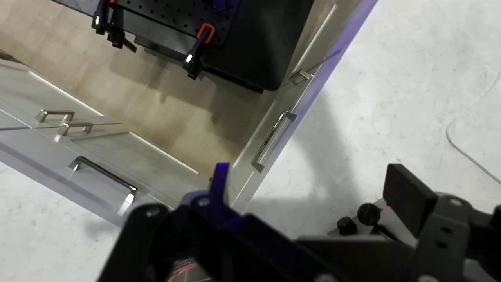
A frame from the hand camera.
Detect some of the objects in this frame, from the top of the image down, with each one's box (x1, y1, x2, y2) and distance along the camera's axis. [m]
- white cabinet: [229, 0, 375, 212]; 0.802 m
- black perforated platform: [53, 0, 313, 91]; 0.664 m
- white cabinet: [0, 60, 114, 130]; 0.859 m
- white cabinet: [37, 124, 209, 208]; 0.932 m
- white cabinet: [0, 129, 157, 226]; 0.556 m

